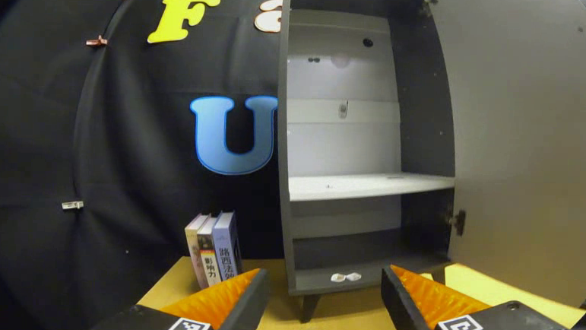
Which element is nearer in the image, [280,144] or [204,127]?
[280,144]

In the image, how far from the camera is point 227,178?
2.607 feet

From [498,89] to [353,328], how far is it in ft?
1.93

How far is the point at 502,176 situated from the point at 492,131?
3.53 inches

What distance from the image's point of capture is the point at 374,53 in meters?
0.65

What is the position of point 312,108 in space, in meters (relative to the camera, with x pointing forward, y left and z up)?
(0.635, -0.051, 0.173)

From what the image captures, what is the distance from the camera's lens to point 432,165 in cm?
50.8

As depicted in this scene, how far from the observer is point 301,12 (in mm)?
625

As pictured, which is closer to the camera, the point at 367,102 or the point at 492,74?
the point at 492,74

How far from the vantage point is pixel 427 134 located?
52.2 cm

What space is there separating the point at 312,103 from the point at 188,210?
572 millimetres

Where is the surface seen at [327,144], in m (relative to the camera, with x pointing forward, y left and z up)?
(0.647, -0.094, 0.064)

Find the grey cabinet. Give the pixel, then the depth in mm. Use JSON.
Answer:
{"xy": [362, 130], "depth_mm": 651}

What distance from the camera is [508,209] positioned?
10.64 inches

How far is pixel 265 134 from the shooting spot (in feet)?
2.63

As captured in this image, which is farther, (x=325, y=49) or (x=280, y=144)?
(x=325, y=49)

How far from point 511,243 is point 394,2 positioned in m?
0.74

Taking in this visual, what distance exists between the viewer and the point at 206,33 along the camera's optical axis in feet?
2.51
